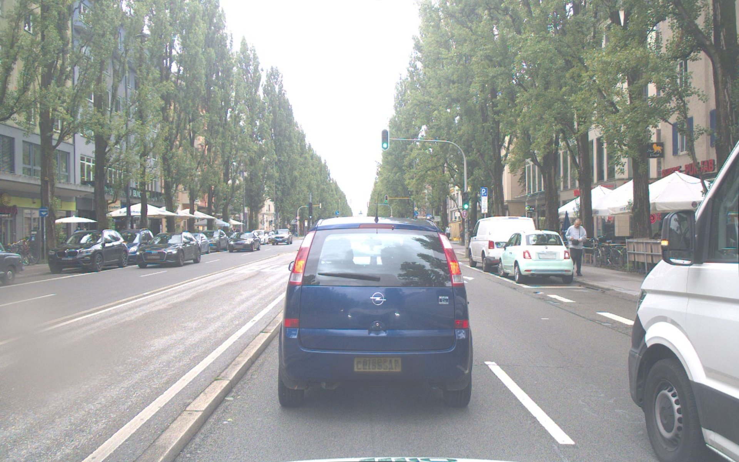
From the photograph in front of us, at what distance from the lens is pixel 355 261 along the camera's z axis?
20.8 feet

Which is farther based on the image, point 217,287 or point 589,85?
point 589,85

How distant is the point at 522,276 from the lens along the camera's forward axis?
17898 millimetres

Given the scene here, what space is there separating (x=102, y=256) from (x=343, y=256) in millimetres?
22689

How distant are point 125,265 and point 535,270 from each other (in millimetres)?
18917

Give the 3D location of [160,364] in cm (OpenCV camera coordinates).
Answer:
(-226, 137, 652)

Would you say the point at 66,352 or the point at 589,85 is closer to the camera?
the point at 66,352

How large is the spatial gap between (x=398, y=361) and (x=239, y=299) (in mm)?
8224

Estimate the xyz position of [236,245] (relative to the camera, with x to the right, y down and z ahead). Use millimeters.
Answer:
(-10233, 1276, 45740)

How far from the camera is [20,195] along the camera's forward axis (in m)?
39.7

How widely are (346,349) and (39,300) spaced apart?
12277 millimetres

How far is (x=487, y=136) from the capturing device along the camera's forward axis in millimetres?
44322

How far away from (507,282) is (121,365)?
13166 mm

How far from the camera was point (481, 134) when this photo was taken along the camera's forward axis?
44455 millimetres

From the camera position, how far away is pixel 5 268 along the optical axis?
1891 cm

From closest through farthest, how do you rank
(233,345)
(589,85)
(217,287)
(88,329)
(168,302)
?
(233,345) → (88,329) → (168,302) → (217,287) → (589,85)

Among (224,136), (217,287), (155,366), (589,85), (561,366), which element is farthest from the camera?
(224,136)

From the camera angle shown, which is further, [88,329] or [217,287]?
[217,287]

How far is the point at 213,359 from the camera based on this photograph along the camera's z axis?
22.3 ft

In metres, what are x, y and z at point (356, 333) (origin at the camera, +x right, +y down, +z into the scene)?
(-0.15, 0.80, 4.89)

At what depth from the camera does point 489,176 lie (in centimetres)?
4551

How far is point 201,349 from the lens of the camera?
7.38m

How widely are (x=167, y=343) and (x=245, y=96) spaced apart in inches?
2820
